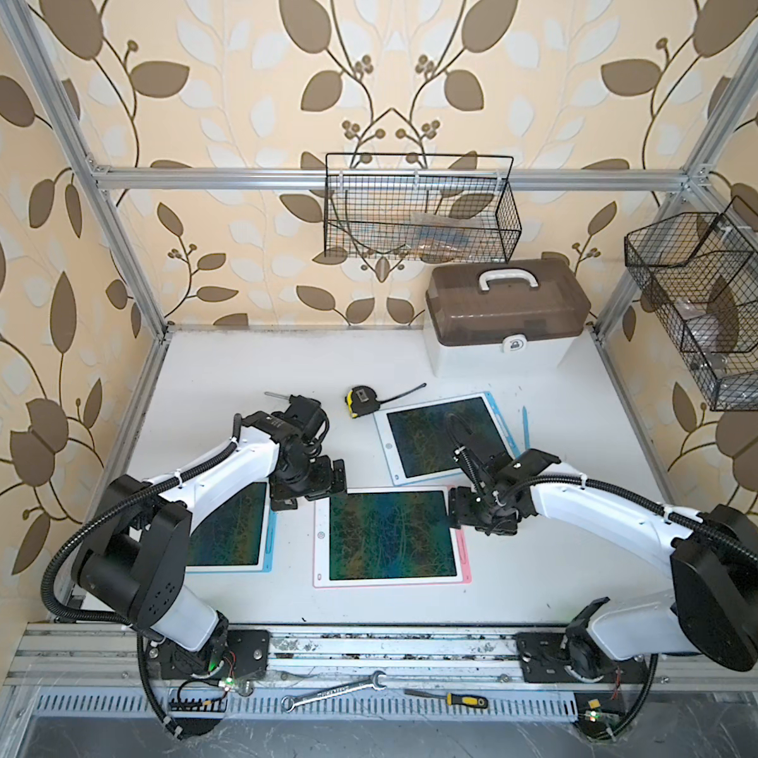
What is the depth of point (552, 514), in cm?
59.0
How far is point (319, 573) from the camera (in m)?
0.845
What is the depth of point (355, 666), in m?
0.751
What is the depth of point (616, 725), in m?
0.704
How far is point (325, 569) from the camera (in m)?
0.850
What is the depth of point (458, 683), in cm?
74.0
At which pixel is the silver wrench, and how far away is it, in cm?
(288, 703), 72.2 cm
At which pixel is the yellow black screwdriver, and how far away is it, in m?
(462, 700), 0.713 m
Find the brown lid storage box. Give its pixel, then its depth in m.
(483, 324), 1.088 m
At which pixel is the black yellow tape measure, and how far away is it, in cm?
(360, 401), 104.7 cm
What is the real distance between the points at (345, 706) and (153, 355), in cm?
93.0
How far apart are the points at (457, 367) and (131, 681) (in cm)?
86.2
